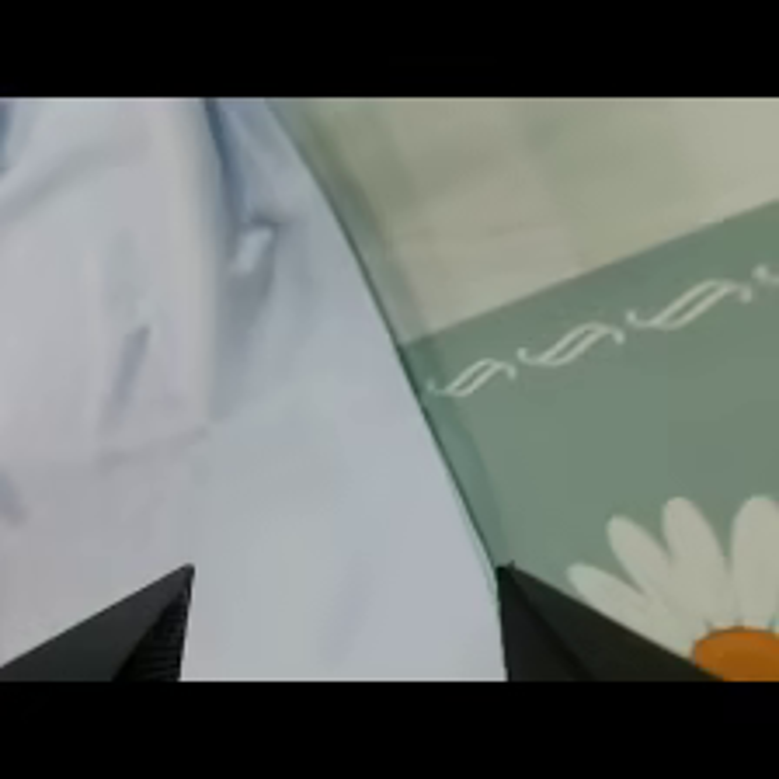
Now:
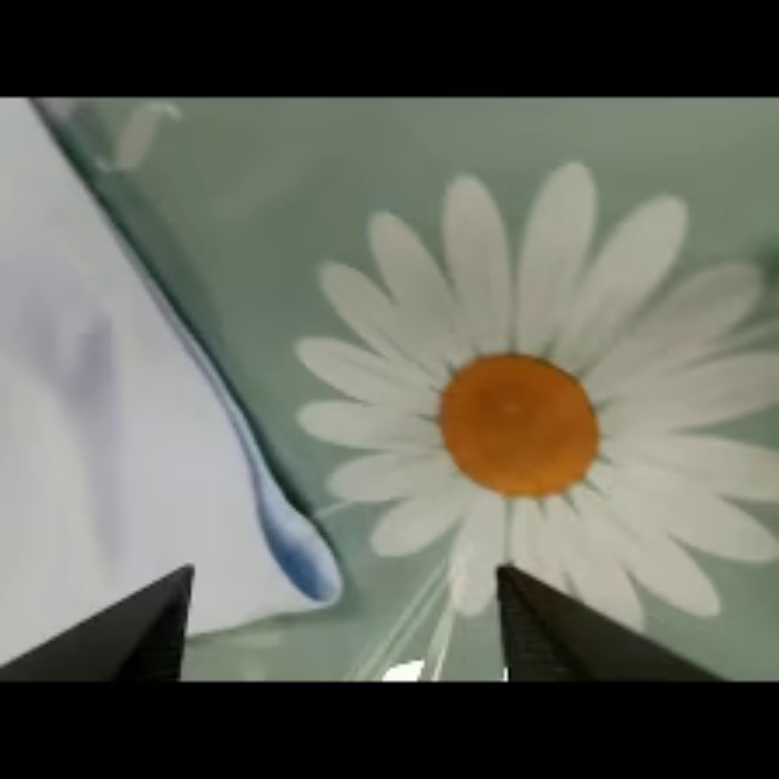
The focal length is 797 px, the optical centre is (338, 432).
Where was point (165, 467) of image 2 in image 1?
[375, 618]
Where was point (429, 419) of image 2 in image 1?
hidden
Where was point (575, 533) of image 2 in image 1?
out of view
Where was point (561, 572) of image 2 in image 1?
out of view
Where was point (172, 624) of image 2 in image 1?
on the gripper
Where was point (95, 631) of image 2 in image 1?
on the gripper
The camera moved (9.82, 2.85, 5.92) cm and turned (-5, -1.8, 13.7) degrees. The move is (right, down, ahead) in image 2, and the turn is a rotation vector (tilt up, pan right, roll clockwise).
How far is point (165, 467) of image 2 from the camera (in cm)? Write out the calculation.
In image 1: (375, 618)
Lens distortion: small
With the camera's turn undone = (375, 618) rotated by (5, 1.8, -13.7) degrees = (433, 530)
Parallax in x = 433 - 165 = 268 px
Pixels from centre = 433 - 338 = 95 px
Depth = (focal length × move right - pixels from centre × move ahead) / parallax = (797 × 9.82 - 95 × 5.92) / 268 = (7826.54 - 562.4) / 268 = 7264.14 / 268 = 27.1 cm
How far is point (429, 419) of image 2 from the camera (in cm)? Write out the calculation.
In image 1: hidden, so can't triangulate
Estimated depth ≈ 21.0 cm
